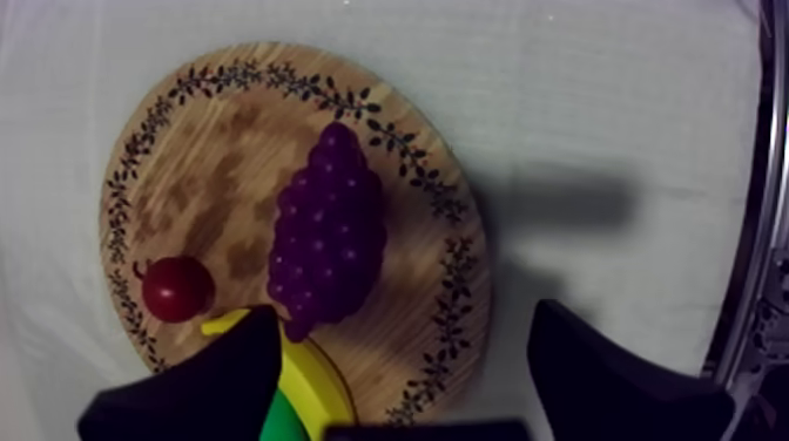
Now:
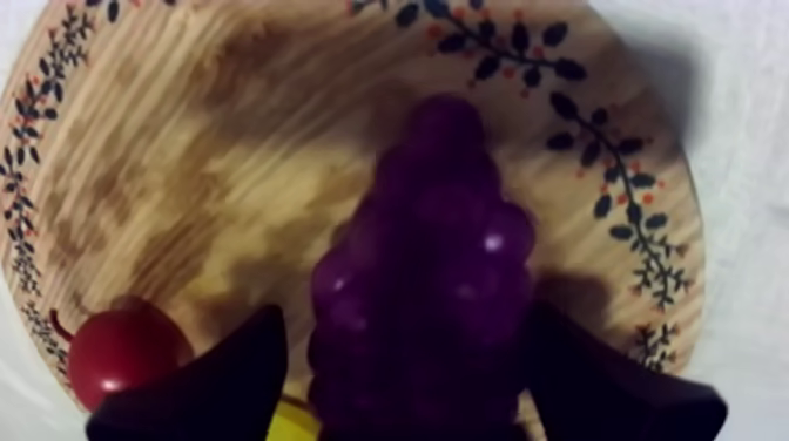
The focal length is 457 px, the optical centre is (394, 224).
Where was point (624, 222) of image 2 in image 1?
[415, 177]
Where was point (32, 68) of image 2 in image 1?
[136, 127]
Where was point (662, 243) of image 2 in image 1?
[441, 185]
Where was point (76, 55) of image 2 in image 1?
[163, 121]
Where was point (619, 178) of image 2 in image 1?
[407, 155]
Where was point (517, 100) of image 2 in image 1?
[353, 125]
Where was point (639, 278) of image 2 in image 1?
[434, 207]
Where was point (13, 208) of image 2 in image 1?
[115, 206]
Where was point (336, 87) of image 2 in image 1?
[281, 131]
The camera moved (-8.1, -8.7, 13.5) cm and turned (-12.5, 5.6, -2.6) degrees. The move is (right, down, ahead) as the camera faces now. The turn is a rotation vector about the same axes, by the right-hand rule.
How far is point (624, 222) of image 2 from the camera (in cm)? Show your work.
In image 1: (415, 177)
Lens distortion: too large to triangulate
Depth by eye: about 12.7 cm
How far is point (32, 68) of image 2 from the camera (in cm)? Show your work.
In image 1: (136, 127)
Lens distortion: too large to triangulate
Depth by eye: about 13.1 cm
